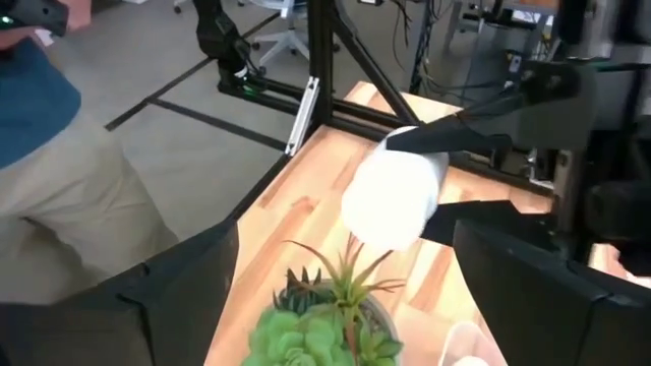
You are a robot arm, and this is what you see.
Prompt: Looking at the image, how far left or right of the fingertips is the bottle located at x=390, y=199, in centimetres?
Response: Right: 1.7 cm.

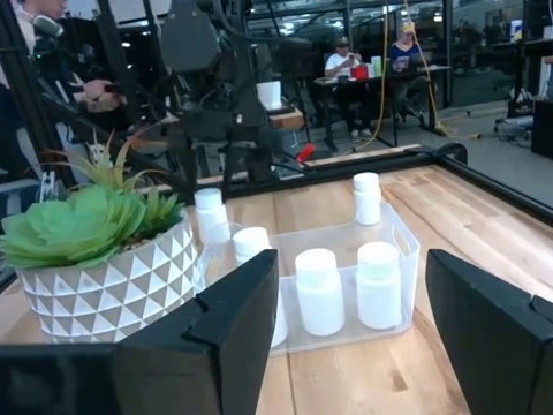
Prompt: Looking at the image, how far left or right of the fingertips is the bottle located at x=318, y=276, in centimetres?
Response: Left: 1.7 cm.

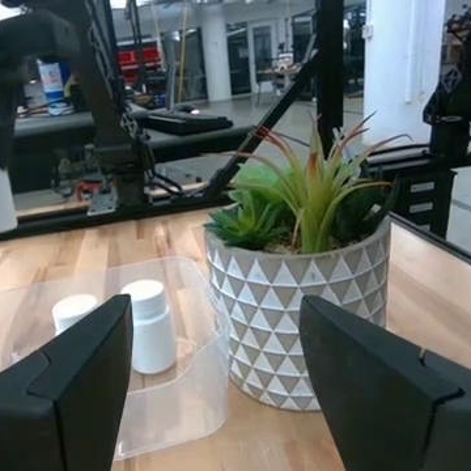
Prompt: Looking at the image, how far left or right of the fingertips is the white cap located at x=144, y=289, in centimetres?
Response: Left: 4.0 cm.

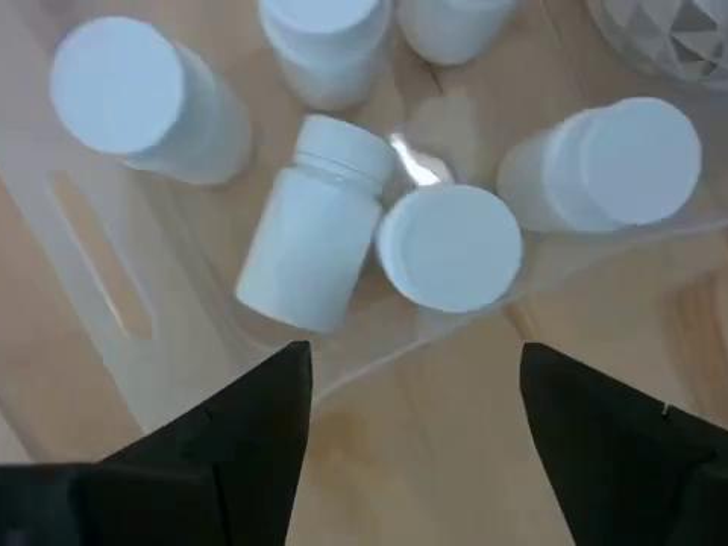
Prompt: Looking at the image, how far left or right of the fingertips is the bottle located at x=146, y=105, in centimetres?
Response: Left: 7.1 cm.

